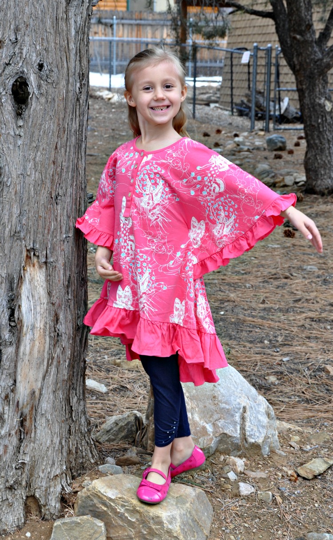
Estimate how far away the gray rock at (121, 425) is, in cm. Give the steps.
Opposite edges: (95, 439), (141, 414)
Actual span: about 24.5 cm
Span in pixels = sqrt((141 - 95)^2 + (439 - 414)^2) = 52 px
Focal length: about 570 px
Distance = focal length * actual span / span in pixels = 570 * 24.5 / 52 = 268.6 cm
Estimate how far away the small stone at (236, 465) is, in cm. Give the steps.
Opposite edges: (227, 457), (243, 471)
Actual span: about 9.1 cm
Span in pixels = sqrt((243 - 227)^2 + (471 - 457)^2) = 21 px
Distance = focal length * actual span / span in pixels = 570 * 9.1 / 21 = 247.0 cm
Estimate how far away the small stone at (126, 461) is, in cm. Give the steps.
Opposite edges: (115, 462), (139, 459)
Actual span: about 10.3 cm
Span in pixels = sqrt((139 - 115)^2 + (462 - 459)^2) = 24 px
Distance = focal length * actual span / span in pixels = 570 * 10.3 / 24 = 244.6 cm
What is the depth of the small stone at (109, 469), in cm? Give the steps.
Opposite edges: (98, 468), (123, 470)
Actual span: about 10.0 cm
Span in pixels = sqrt((123 - 98)^2 + (470 - 468)^2) = 25 px
Distance = focal length * actual span / span in pixels = 570 * 10.0 / 25 = 228.0 cm
